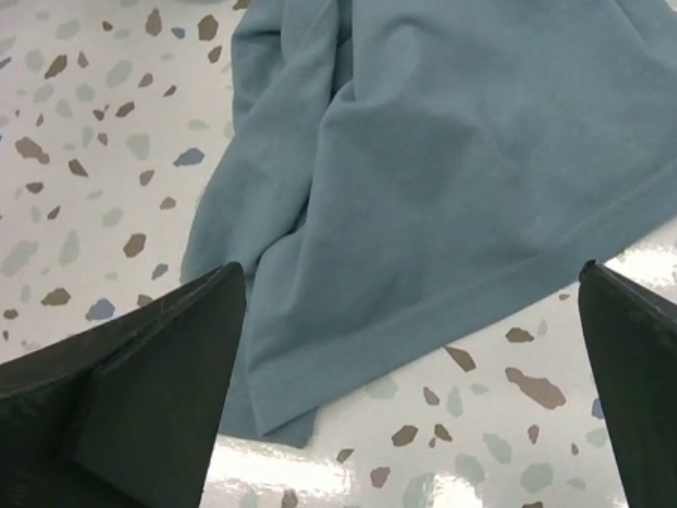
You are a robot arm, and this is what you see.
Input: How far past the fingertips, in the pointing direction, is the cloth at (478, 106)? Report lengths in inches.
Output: 5.0 inches from the fingertips.
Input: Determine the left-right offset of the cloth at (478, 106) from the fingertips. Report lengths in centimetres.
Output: Looks like 3.0 centimetres to the right.
